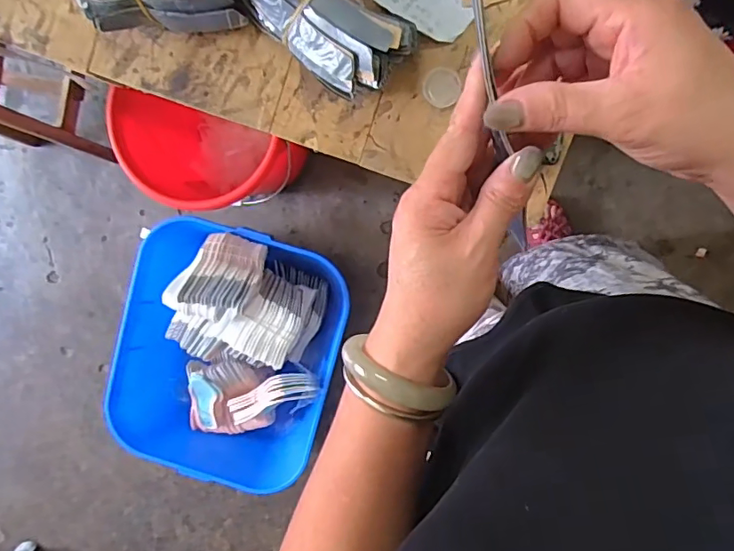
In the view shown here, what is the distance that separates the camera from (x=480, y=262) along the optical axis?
0.255 meters

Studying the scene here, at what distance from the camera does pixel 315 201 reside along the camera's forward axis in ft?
4.467

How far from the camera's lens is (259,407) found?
4.115ft

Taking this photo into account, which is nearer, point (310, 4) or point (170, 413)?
point (310, 4)

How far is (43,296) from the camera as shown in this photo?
1.494 meters

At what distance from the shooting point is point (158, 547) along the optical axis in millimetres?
1516

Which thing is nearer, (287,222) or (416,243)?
(416,243)

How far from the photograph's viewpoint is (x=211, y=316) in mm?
1178

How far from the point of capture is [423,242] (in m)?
0.262

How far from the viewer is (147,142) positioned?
111.3cm

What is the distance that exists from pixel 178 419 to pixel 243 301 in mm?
432

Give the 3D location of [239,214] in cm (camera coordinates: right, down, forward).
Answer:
(-31.7, -15.6, 134.0)

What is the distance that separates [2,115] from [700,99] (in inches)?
48.66

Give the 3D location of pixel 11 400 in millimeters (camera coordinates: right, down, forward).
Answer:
(-1000, 351, 1577)

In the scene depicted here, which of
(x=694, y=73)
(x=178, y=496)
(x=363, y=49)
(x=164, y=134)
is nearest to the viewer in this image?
(x=694, y=73)

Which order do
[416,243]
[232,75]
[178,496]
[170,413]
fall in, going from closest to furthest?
[416,243] < [232,75] < [170,413] < [178,496]

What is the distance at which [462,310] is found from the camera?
0.260 meters

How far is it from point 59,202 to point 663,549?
160.5cm

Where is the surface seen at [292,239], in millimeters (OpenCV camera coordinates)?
(-187, -95, 1360)

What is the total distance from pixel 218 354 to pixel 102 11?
820 millimetres

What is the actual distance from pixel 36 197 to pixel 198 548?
1.044 m

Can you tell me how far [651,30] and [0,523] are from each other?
200.1cm

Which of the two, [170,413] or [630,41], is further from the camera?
[170,413]
